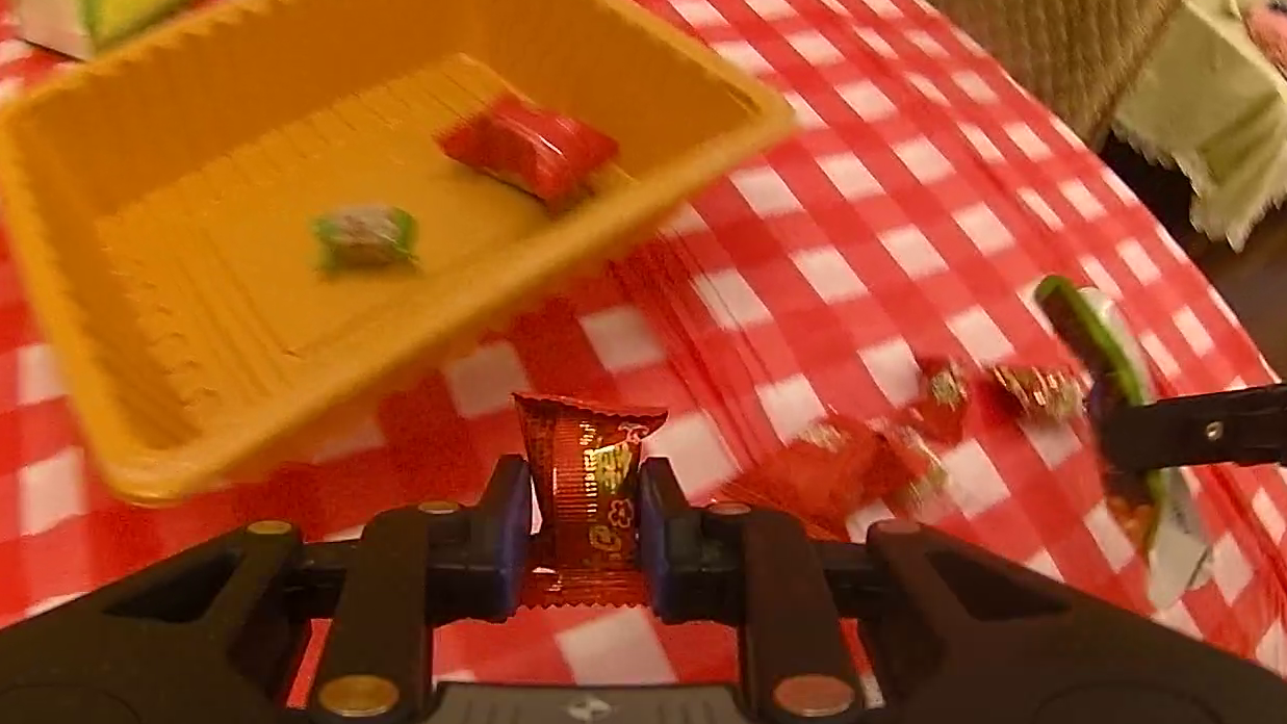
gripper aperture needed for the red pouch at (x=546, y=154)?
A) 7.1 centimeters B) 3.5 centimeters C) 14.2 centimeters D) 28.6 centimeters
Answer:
B
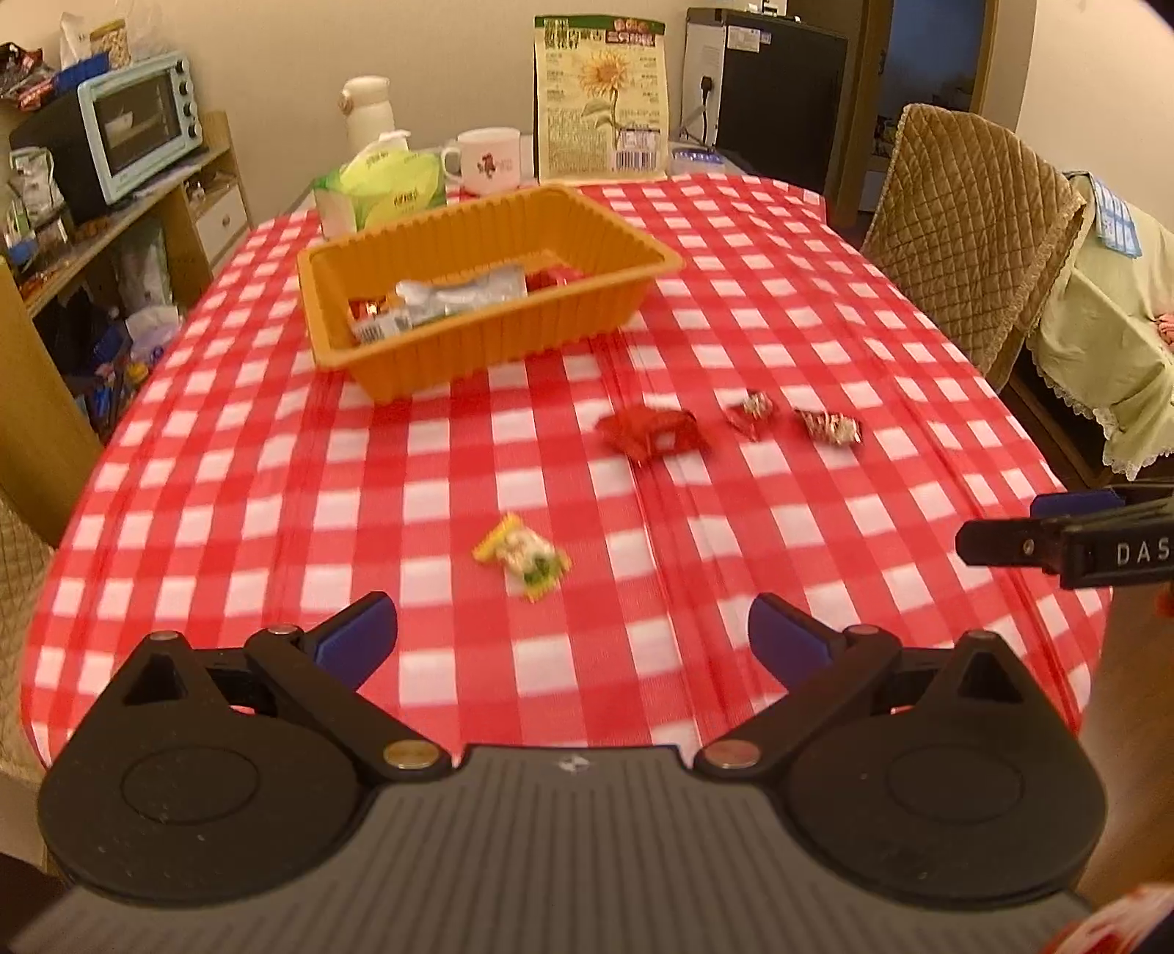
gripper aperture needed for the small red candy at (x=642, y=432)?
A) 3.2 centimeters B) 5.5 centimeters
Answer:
A
